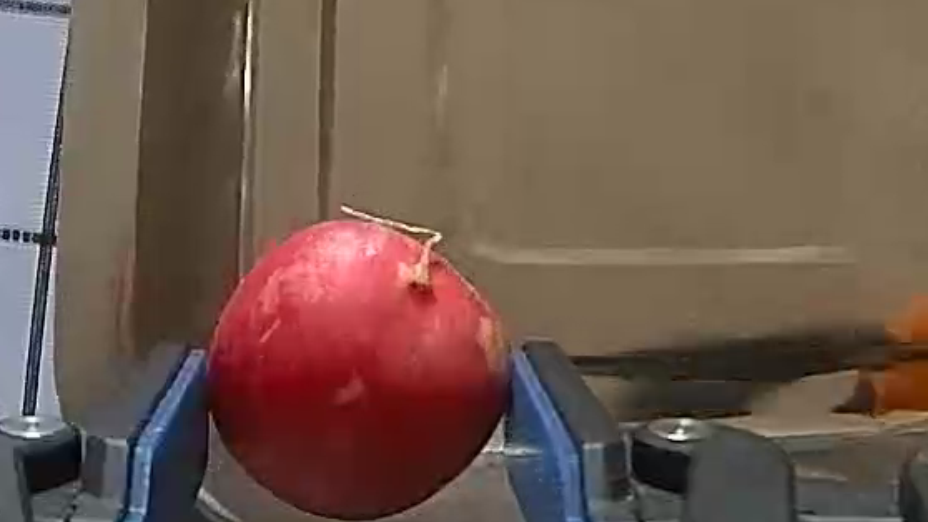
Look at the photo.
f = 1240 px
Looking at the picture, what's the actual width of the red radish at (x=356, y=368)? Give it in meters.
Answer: roughly 0.036 m
